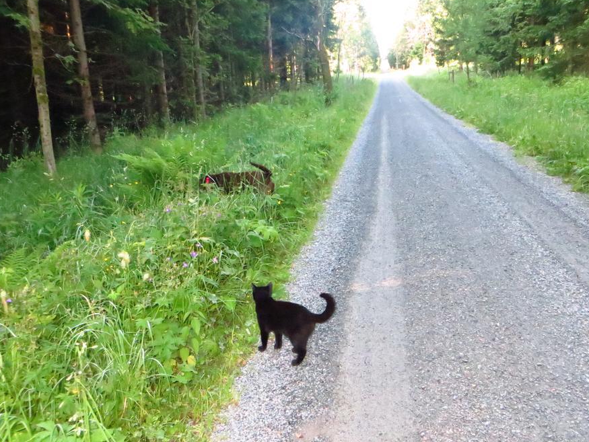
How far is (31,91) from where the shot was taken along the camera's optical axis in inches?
567

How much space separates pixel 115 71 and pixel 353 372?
14.8 meters

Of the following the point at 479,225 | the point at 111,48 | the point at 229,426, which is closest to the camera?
the point at 229,426

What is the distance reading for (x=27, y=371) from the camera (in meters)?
2.58

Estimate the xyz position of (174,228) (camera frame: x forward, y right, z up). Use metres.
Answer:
(4.54, -1.36, -0.08)

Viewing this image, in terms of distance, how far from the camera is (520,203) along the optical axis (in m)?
6.18

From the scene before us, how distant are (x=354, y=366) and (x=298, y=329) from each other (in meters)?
0.52

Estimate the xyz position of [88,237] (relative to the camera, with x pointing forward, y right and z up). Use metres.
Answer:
(3.72, -1.90, -0.15)

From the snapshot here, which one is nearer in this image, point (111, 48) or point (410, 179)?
point (410, 179)

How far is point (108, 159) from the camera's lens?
29.3 feet

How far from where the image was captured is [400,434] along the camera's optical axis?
2423mm

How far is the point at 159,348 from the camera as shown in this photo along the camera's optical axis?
9.99 ft

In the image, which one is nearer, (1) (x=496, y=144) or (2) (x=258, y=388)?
(2) (x=258, y=388)

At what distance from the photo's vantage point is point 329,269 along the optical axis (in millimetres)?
4731

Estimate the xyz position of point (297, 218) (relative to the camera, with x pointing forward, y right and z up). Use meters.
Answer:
(6.23, 0.06, 0.04)

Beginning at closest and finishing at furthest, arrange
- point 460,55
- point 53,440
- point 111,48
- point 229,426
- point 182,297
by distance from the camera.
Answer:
point 53,440 → point 229,426 → point 182,297 → point 111,48 → point 460,55

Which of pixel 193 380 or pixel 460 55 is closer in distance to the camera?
pixel 193 380

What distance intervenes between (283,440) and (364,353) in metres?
1.00

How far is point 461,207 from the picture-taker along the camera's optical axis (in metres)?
6.26

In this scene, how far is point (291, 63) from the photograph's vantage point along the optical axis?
33.1 m

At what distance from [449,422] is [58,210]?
5.36m

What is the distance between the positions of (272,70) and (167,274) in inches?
924

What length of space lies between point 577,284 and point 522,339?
1.20 metres
